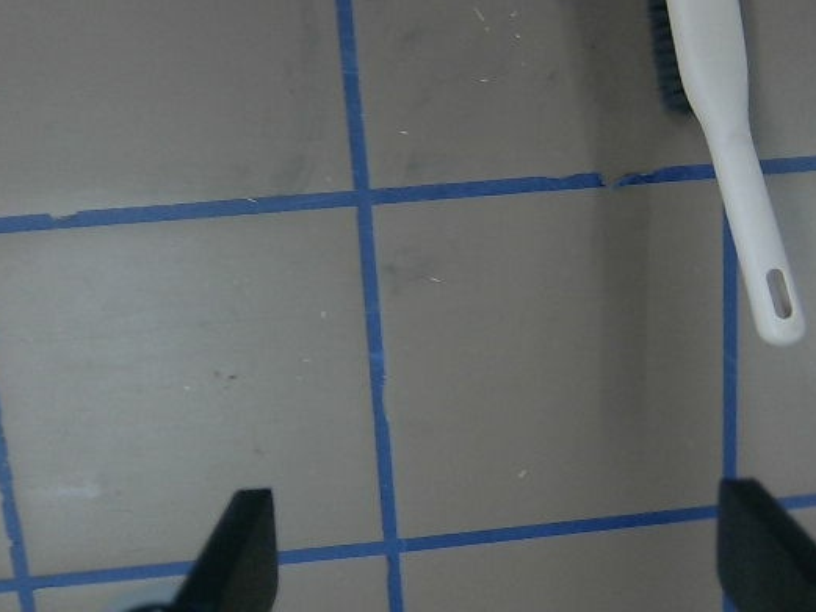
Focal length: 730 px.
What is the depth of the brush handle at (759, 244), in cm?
40.1
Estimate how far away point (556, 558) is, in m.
0.503
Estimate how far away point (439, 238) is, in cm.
45.9
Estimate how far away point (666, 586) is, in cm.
51.3
